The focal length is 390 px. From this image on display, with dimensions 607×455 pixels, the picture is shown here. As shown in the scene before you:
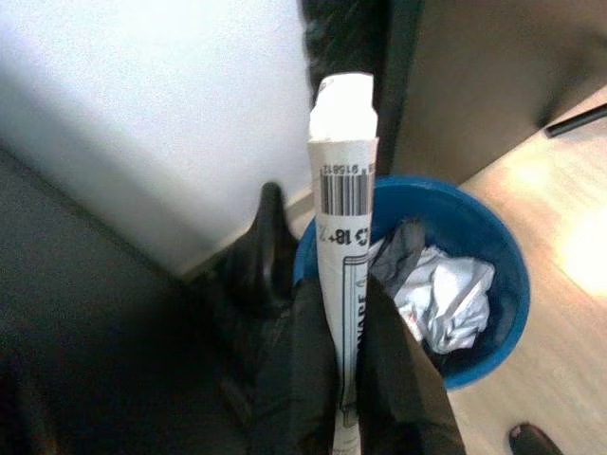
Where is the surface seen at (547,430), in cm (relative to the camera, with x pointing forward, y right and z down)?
(67.4, 42.1, 35.6)

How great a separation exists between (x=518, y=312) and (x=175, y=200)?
1.683 ft

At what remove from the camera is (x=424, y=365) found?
7.2 cm

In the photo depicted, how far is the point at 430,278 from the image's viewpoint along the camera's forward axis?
1.883 ft

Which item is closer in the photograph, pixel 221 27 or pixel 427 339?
pixel 221 27

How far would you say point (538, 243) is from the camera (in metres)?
0.813

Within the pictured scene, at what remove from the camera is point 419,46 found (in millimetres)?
400

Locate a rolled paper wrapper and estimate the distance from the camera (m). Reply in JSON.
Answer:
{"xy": [341, 218], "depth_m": 0.069}

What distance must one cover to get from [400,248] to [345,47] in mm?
283

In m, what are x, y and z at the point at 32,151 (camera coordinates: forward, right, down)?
(0.413, -0.293, -0.081)

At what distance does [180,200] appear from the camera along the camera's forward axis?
62.5cm

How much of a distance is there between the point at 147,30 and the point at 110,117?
10.7cm

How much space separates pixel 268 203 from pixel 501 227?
0.350 metres

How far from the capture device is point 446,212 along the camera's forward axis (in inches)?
23.34

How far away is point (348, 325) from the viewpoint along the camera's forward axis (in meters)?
0.074

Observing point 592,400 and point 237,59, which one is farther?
point 592,400

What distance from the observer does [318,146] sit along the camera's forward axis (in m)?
0.067

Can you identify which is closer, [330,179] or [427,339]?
[330,179]
